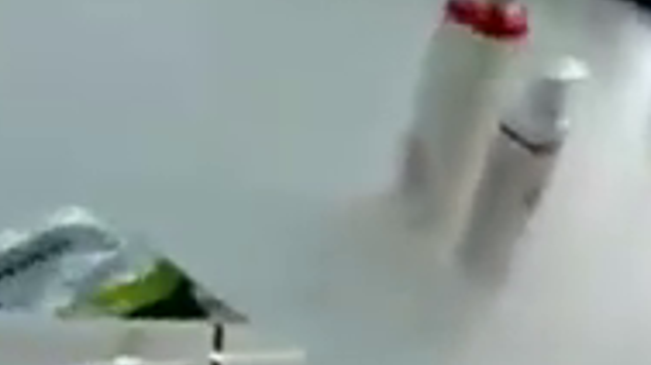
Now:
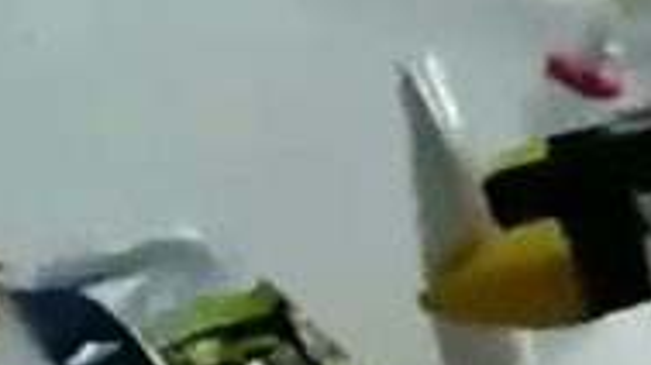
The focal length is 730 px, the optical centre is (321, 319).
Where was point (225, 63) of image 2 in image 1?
[119, 33]
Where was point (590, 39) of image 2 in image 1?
out of view
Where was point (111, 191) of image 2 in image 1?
[5, 181]
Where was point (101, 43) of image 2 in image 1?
out of view
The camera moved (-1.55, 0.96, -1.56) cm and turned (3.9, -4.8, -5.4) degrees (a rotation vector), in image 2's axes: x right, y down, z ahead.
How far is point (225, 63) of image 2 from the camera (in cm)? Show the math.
In image 1: (119, 33)
Lens distortion: too large to triangulate
Depth ≈ 58.6 cm
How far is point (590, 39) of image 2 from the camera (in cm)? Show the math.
In image 1: out of view, so can't triangulate
Depth ≈ 35.6 cm
